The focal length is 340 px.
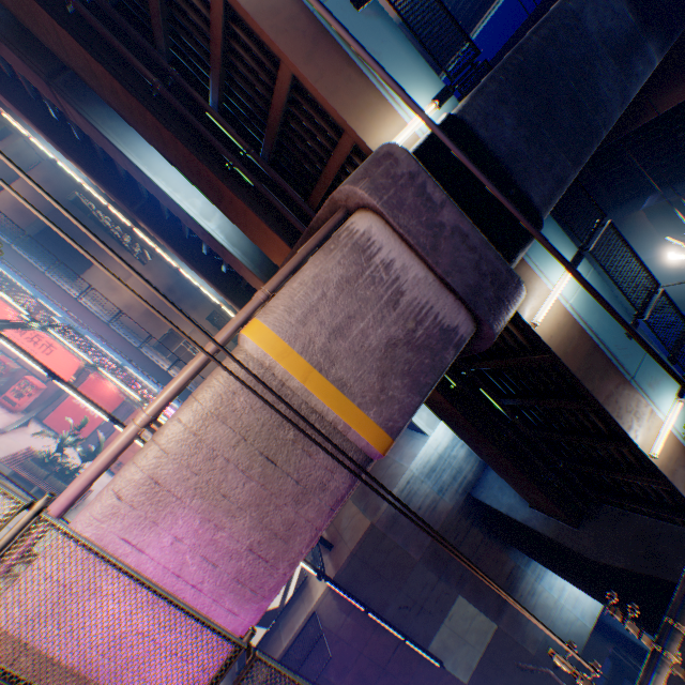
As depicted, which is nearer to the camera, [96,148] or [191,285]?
[96,148]

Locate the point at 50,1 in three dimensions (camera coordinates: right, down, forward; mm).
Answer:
(-7138, -8344, 8383)

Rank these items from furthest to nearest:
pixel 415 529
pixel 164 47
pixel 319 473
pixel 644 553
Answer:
pixel 415 529
pixel 644 553
pixel 164 47
pixel 319 473

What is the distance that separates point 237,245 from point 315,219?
875 centimetres

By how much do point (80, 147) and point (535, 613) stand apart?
3933 cm

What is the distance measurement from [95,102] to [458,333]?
16467 mm

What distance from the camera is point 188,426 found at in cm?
502

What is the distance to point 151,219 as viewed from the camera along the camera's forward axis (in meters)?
23.9

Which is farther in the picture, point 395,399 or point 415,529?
point 415,529

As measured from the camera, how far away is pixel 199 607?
16.1 ft

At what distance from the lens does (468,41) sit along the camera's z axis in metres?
7.75

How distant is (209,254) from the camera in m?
24.9

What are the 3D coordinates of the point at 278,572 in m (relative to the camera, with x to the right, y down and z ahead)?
(-0.98, 3.55, 5.29)

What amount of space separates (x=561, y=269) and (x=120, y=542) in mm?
10209

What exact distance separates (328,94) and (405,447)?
15.7 metres

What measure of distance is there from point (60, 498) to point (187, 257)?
2245cm

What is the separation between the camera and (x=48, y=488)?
16203 millimetres

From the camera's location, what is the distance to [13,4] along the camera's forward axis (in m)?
9.31

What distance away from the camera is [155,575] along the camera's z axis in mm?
4762

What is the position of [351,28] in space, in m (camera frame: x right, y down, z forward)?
(0.19, -6.41, 6.98)

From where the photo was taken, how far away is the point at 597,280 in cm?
874

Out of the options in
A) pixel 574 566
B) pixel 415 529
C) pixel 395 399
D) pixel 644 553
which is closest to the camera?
pixel 395 399

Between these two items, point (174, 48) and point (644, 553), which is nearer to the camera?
point (174, 48)
